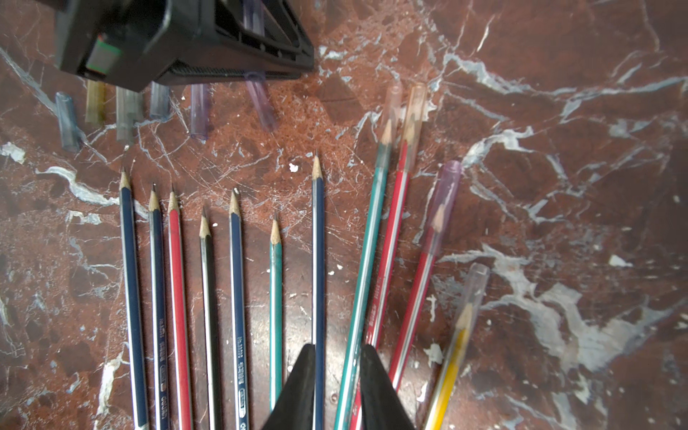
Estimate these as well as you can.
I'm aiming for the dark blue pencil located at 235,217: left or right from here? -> left
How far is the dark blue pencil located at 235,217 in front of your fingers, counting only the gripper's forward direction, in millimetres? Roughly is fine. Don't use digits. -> seventy-four millimetres
